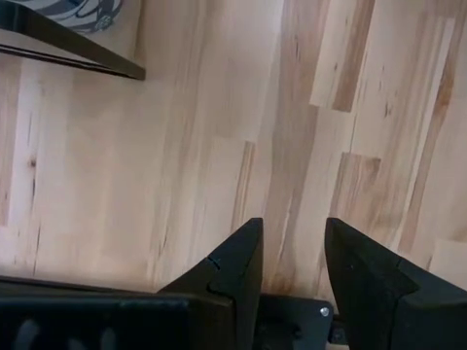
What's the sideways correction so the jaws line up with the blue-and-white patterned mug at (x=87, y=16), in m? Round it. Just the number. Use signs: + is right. -0.12
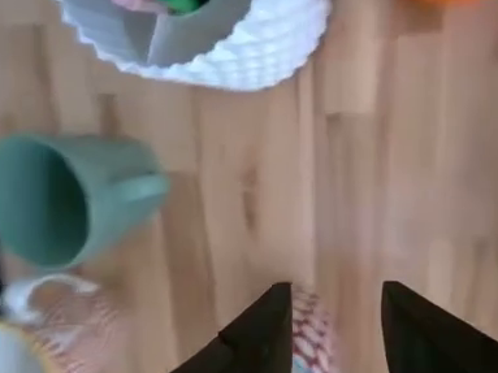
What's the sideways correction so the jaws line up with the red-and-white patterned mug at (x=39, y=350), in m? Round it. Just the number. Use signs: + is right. -0.19
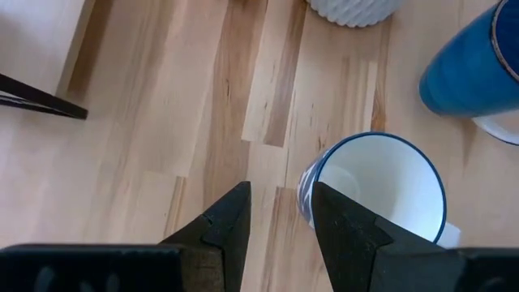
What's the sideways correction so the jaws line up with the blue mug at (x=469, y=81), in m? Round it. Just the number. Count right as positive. 0.16
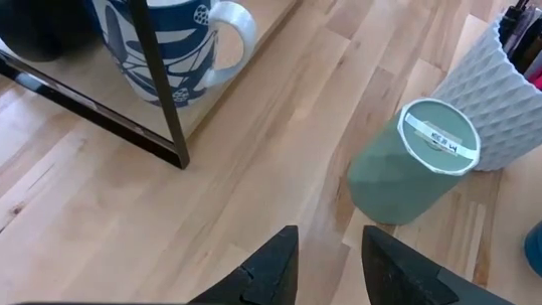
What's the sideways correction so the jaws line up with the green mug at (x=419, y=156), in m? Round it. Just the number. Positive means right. 0.08
